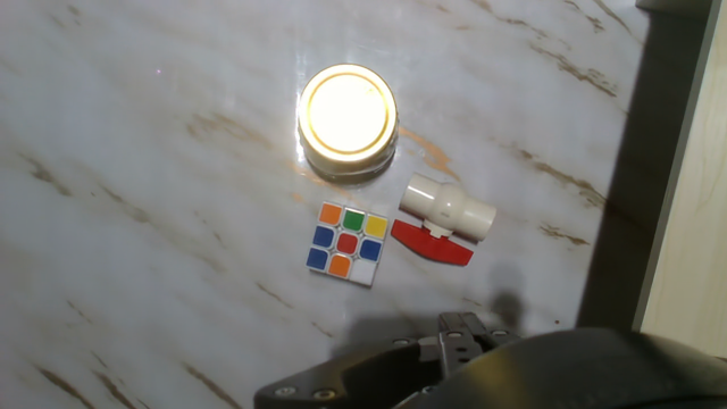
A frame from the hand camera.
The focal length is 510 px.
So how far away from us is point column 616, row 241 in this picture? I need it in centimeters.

Approximately 46.0 centimeters

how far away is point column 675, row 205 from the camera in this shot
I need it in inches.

Approximately 12.9 inches

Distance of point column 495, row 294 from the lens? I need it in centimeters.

Approximately 45.7 centimeters

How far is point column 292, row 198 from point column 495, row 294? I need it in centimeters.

Approximately 20.0 centimeters

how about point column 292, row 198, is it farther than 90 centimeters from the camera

No

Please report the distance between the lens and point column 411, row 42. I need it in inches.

Approximately 18.0 inches

